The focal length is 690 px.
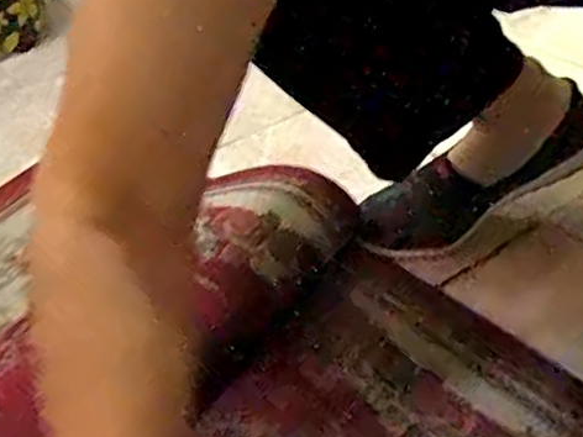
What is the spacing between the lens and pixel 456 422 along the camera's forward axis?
1.686ft

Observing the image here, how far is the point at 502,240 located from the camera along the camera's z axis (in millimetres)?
689

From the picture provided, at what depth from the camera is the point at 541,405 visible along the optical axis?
20.66 inches

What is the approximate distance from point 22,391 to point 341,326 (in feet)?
0.790

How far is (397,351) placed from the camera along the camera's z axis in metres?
0.546

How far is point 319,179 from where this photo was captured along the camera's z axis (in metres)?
0.618

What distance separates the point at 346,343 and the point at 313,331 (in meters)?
0.027

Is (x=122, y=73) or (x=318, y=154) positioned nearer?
(x=122, y=73)

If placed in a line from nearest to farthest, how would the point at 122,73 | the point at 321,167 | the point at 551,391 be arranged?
the point at 122,73 < the point at 551,391 < the point at 321,167

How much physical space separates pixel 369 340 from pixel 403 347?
0.025 m

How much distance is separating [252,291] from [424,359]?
5.42 inches

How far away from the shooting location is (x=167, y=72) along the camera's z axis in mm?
254

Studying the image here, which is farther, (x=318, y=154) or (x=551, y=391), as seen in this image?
(x=318, y=154)

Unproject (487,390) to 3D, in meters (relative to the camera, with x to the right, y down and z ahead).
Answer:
(0.139, 0.123, 0.531)

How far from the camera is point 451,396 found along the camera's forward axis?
1.730ft

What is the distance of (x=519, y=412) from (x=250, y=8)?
0.388 meters

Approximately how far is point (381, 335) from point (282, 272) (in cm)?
8.9

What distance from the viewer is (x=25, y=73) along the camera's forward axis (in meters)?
0.971

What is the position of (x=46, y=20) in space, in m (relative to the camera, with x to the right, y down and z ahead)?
(-0.379, -0.307, 1.010)

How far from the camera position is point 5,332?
51.1cm

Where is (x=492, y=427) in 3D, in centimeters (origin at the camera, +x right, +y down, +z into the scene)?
(13.7, 14.4, 51.3)

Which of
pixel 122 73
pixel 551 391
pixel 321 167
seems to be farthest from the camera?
pixel 321 167

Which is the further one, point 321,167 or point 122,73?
point 321,167
